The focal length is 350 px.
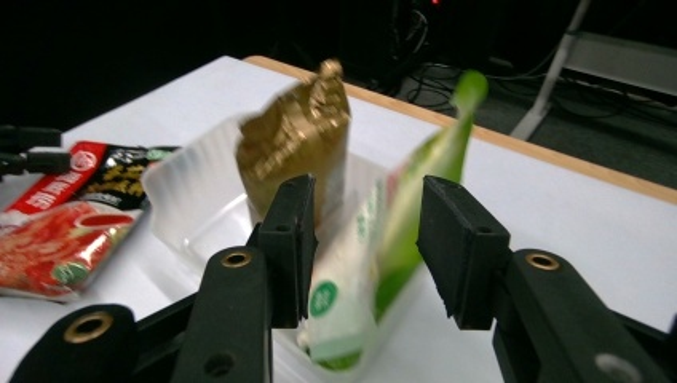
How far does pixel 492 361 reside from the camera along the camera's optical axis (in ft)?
0.845

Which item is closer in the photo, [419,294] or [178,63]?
[419,294]

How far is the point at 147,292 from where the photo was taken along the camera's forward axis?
0.311 m

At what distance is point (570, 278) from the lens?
0.063 metres

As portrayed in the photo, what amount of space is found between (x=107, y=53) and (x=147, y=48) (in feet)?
0.409

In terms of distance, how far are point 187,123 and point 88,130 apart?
146 mm

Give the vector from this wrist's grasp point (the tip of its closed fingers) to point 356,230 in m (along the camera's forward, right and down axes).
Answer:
(0.120, 0.004, 0.020)

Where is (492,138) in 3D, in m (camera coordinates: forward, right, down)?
(0.465, 0.208, -0.072)

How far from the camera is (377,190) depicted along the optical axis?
0.231 metres

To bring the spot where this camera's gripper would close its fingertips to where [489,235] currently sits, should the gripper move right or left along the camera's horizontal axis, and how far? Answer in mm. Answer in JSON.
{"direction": "right", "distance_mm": 23}

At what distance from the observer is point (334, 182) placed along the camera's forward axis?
9.25 inches

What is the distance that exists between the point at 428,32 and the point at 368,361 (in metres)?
1.899

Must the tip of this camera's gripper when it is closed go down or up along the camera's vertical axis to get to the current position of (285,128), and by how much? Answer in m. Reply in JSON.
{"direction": "up", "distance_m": 0.041}

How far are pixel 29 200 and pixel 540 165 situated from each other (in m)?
0.564

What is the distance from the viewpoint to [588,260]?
0.314 metres

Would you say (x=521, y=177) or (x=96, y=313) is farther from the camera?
(x=521, y=177)

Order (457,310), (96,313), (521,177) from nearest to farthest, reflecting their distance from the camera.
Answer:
(96,313)
(457,310)
(521,177)

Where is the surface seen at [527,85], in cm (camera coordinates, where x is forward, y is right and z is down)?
(180.6, 99.4, -55.5)

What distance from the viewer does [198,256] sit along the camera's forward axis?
334 mm

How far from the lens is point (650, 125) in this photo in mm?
1517

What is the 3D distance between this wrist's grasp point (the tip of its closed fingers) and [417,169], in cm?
7.3

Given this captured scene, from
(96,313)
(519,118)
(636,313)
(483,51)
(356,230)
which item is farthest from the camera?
(519,118)

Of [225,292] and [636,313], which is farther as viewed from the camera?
[636,313]

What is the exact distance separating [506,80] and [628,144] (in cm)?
65.0

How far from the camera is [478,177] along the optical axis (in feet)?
1.291

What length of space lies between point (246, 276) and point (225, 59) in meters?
0.662

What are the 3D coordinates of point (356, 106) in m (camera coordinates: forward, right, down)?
(0.511, 0.028, -0.125)
